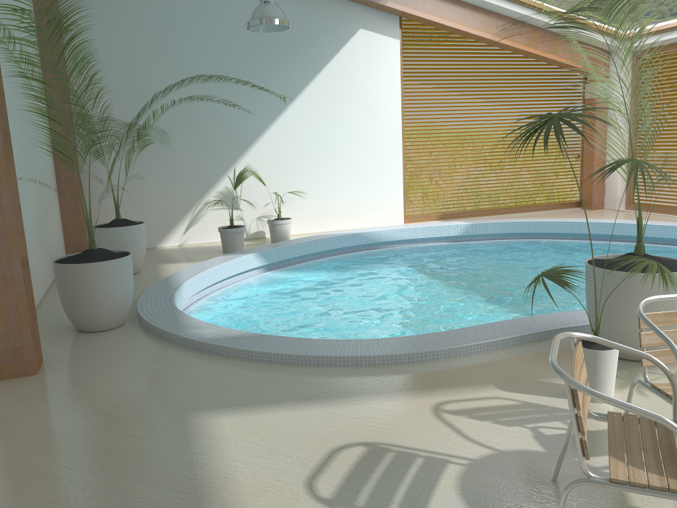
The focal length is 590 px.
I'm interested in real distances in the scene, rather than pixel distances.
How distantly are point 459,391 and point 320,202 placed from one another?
22.7 ft

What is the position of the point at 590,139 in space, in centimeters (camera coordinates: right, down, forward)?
(500, -228, 1165)

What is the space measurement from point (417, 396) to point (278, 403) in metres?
0.85

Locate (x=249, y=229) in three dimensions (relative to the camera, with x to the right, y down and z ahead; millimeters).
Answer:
(-1505, -409, 9925)

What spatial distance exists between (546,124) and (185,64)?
7.38 metres

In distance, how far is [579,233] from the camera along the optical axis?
999cm

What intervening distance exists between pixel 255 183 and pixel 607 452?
7772mm

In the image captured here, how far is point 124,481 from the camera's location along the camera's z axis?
2.81 metres

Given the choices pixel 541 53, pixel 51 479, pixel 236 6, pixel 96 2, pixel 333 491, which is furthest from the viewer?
pixel 541 53

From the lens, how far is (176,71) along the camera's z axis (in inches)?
360

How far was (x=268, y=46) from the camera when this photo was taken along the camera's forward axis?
954cm

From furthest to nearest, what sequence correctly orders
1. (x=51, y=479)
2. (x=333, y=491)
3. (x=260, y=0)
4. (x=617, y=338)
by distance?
(x=260, y=0) → (x=617, y=338) → (x=51, y=479) → (x=333, y=491)

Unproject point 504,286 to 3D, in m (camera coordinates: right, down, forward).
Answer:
(2.03, 0.39, 7.17)

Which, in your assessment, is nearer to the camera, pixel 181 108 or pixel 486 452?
pixel 486 452

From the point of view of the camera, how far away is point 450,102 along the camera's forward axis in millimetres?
11270

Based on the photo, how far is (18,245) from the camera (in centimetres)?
407

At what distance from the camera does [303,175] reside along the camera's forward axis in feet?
33.1

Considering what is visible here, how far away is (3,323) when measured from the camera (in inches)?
162

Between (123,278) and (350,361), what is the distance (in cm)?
229

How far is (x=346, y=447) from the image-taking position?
3.03 m

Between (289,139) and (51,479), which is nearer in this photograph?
(51,479)

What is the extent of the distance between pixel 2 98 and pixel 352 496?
11.5 ft

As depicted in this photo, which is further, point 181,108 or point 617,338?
point 181,108
